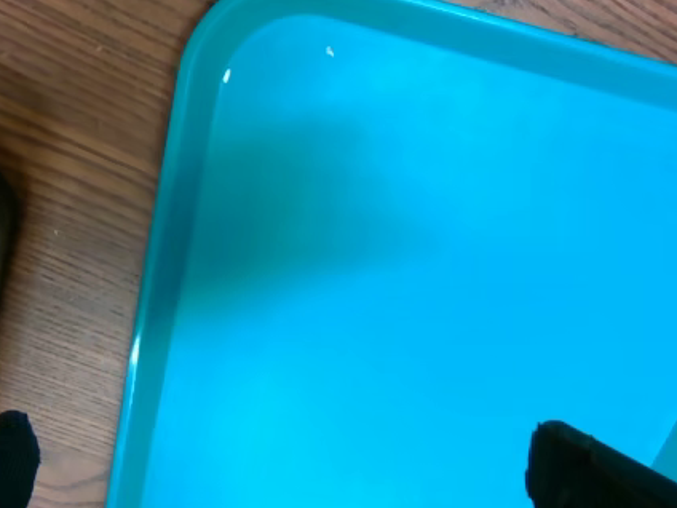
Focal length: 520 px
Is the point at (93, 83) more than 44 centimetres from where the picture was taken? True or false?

False.

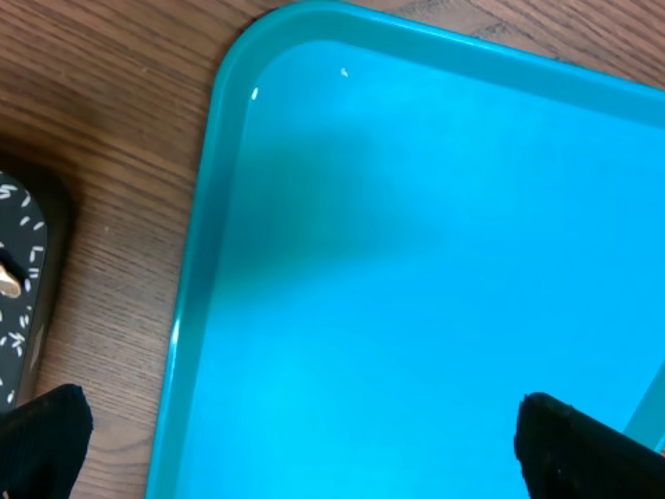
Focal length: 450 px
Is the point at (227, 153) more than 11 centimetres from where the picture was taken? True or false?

True.

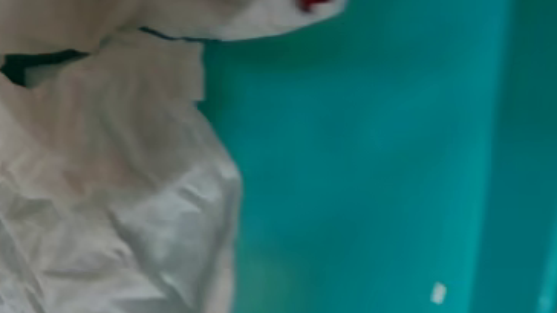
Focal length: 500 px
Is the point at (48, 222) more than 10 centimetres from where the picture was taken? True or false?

False.

